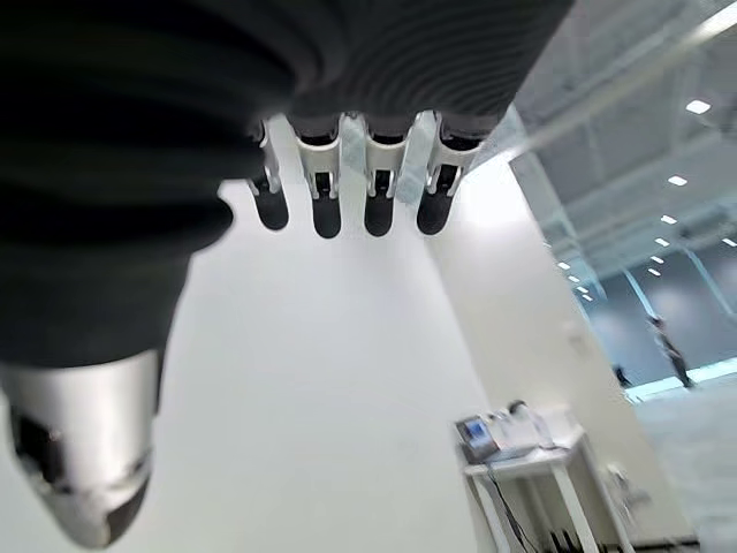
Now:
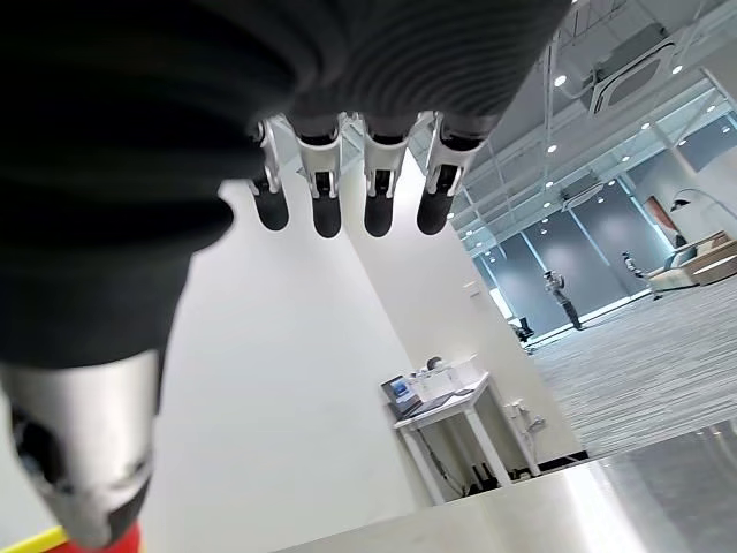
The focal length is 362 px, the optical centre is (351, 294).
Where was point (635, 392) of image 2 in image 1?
out of view
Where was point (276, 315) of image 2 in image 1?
[357, 332]
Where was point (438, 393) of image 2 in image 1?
[520, 442]
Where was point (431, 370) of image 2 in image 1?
[512, 415]
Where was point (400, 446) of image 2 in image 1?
[470, 495]
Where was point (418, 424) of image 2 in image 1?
[494, 474]
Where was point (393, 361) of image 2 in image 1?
[469, 396]
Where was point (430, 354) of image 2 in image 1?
[512, 395]
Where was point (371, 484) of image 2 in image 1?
[437, 533]
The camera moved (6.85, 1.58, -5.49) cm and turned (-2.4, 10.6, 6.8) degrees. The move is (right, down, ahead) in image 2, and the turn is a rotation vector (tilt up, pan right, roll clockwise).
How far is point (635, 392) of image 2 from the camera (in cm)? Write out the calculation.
Same point in image 1: out of view, so can't triangulate
Depth by eye ≈ 219.9 cm
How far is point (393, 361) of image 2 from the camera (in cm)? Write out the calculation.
Same point in image 1: (469, 396)
Lens distortion: small
With the camera's turn undone = (469, 396) rotated by (2.4, -10.6, -6.8) degrees = (407, 366)
Disparity in x = 407 − 393 = 14 px
Pixels from centre = 407 − 351 = 56 px
Depth = (focal length × move right − pixels from centre × move ahead) / disparity = (362 × 6.85 − 56 × (-5.49)) / 14 = (2479.7 − (-307.44)) / 14 = 2787.14 / 14 = 199.1 cm
